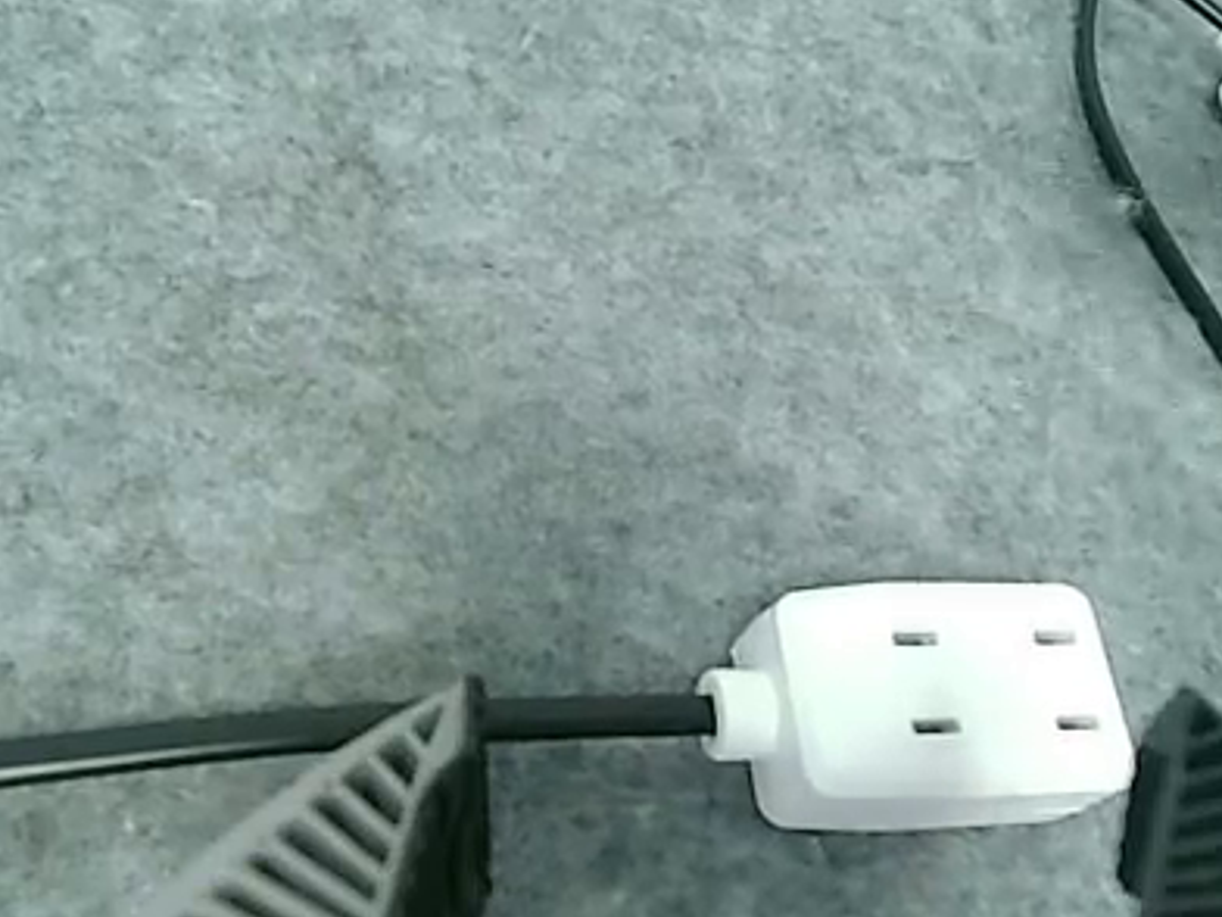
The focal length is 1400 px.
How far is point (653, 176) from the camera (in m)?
0.23
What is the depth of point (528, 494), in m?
0.20
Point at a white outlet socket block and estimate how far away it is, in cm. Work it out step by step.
Position in the image: (880, 706)
Opposite edges: (908, 585), (922, 828)
Size in the image = sqrt((922 - 908)^2 + (828 - 585)^2) = 243 px
True size: about 3.1 cm
Distance from the camera = focal length * true size / size in the image = 1400 * 3.1 / 243 = 17.9 cm
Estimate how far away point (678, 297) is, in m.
0.22
